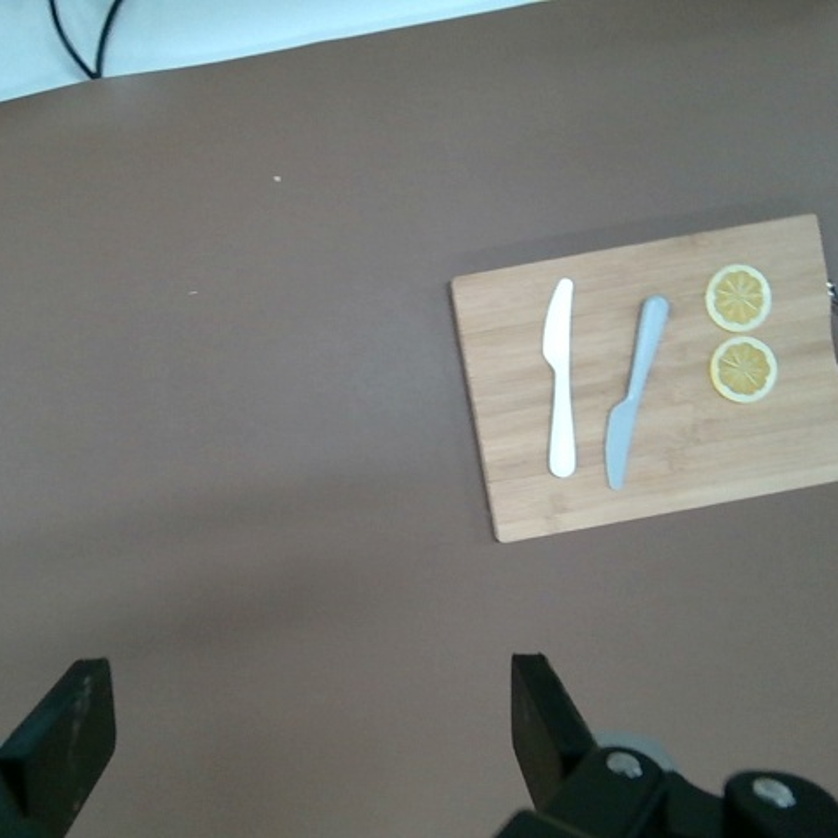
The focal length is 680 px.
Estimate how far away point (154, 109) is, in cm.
60.4
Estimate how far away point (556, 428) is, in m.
0.589
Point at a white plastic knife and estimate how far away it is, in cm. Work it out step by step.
Position in the image: (556, 332)
Edge pixels: (558, 283), (560, 477)
Span in the image = sqrt((560 - 558)^2 + (477 - 283)^2) = 194 px
Actual span: about 16.9 cm
Depth = focal length * actual span / span in the image = 680 * 16.9 / 194 = 59.2 cm
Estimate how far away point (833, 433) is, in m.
0.593
